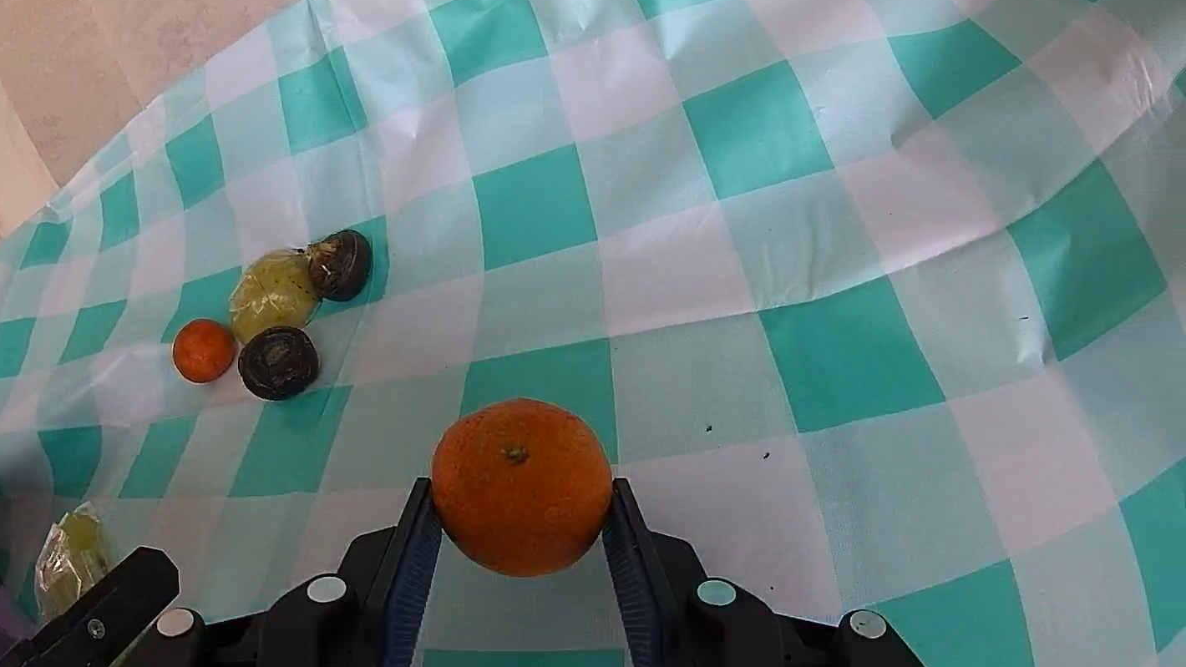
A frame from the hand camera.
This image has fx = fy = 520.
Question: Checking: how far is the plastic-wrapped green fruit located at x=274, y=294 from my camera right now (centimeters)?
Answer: approximately 26.3 centimeters

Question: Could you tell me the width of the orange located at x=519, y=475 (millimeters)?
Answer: approximately 39 millimeters

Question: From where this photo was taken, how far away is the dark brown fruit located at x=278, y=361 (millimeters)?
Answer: approximately 225 millimeters

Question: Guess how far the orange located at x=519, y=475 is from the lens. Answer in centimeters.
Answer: approximately 10.3 centimeters

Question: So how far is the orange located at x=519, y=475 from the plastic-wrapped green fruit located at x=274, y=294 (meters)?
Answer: approximately 0.221 meters

